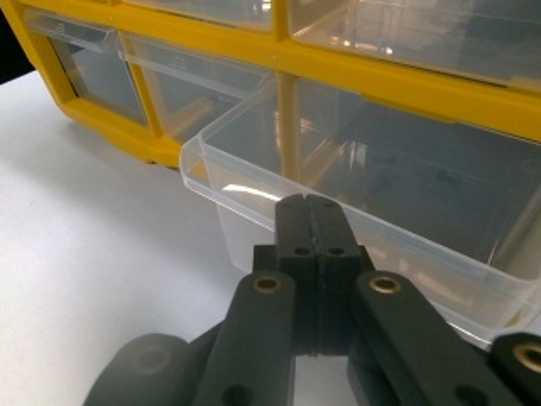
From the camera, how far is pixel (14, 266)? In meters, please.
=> Looks like 0.234m.
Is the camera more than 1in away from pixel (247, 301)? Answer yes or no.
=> yes
